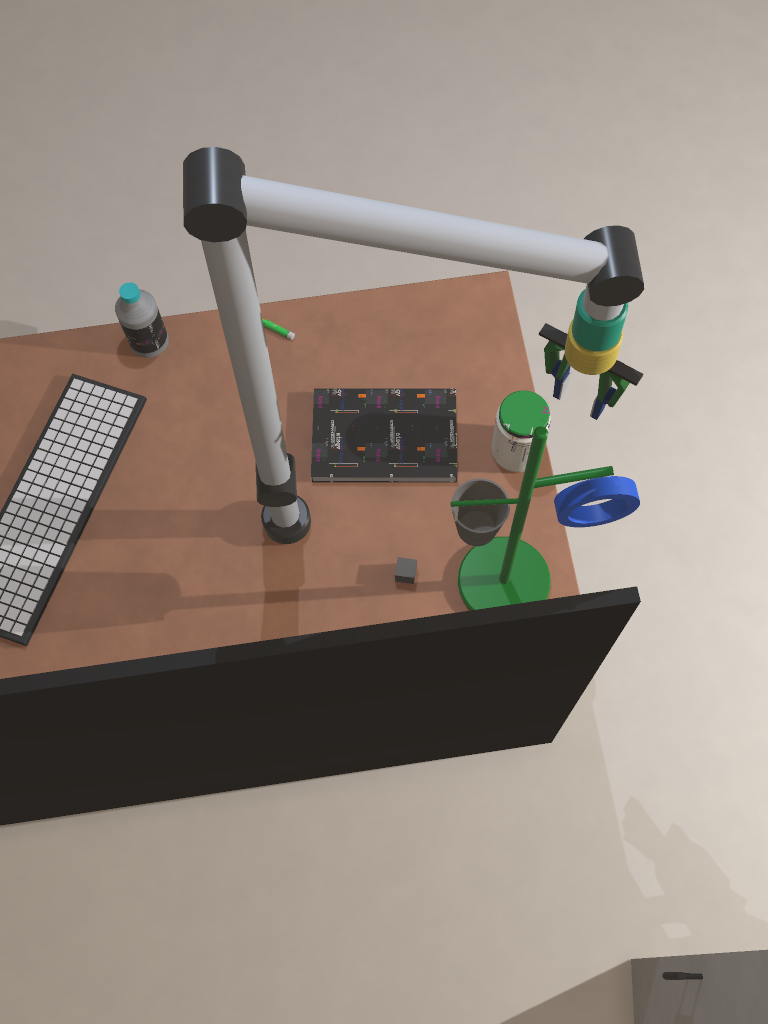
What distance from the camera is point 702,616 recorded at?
2.323 m

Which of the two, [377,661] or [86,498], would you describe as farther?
[86,498]

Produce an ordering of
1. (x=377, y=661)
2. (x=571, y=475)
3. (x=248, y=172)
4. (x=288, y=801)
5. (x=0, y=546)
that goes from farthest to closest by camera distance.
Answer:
1. (x=248, y=172)
2. (x=288, y=801)
3. (x=0, y=546)
4. (x=377, y=661)
5. (x=571, y=475)

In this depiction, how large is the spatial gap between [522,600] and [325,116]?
1635 millimetres

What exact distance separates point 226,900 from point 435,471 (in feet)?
3.126

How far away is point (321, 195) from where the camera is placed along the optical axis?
1.033m

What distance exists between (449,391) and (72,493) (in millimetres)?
609

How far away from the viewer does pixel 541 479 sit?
1361mm

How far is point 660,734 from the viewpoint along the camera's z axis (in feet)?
7.329

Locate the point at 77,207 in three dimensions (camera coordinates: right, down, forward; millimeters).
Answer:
(-737, -732, 2733)

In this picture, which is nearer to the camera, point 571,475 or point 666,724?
point 571,475

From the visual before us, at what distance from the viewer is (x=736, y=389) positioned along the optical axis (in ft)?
8.260

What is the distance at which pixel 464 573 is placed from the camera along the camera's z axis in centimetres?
169.7

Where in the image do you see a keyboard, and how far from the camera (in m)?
[58,496], 1.753 m

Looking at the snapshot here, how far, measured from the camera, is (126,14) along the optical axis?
296.2cm

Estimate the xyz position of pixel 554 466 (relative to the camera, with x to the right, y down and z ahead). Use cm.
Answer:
(36.8, -9.8, 245.5)

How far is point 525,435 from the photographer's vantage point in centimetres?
165.4

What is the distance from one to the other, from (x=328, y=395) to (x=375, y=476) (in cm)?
16.0
